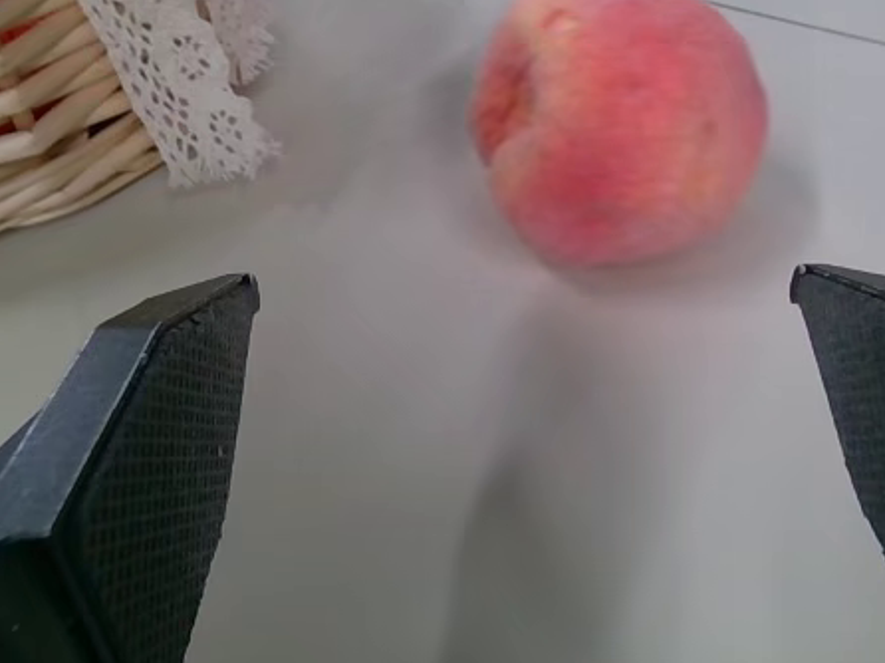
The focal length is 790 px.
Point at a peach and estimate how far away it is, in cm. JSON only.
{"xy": [620, 108], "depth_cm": 15.2}
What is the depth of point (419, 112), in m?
0.225
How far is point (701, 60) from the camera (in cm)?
15.6
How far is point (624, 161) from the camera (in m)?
0.153
